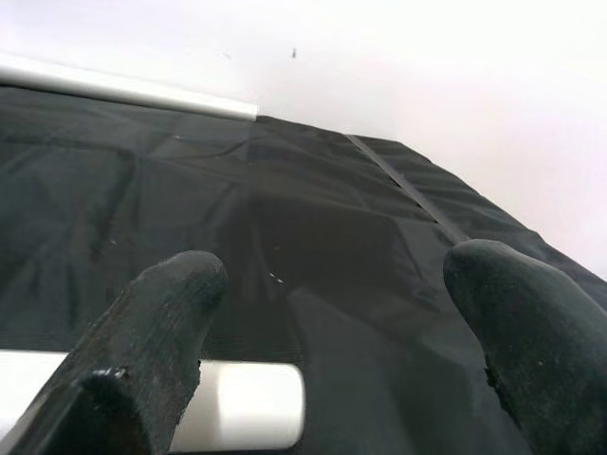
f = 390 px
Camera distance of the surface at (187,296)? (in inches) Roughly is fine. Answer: 3 in
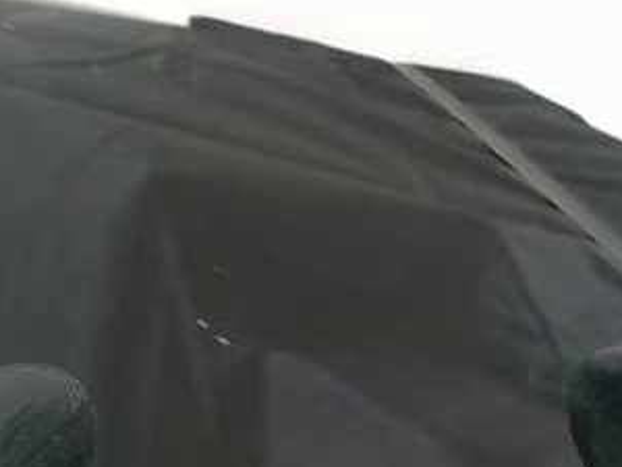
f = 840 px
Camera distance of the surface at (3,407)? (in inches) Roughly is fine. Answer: 3 in
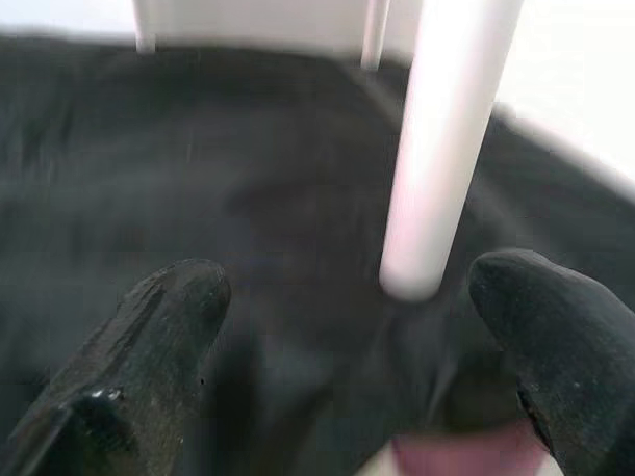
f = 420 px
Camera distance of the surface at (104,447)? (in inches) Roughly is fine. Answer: 2 in
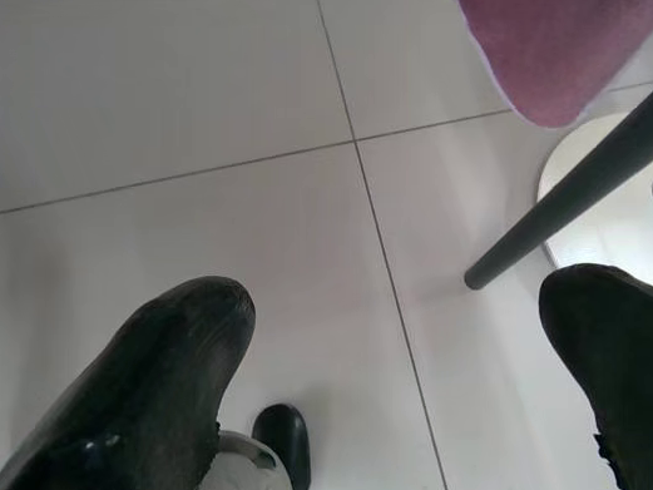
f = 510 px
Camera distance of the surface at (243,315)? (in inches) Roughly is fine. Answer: 4 in
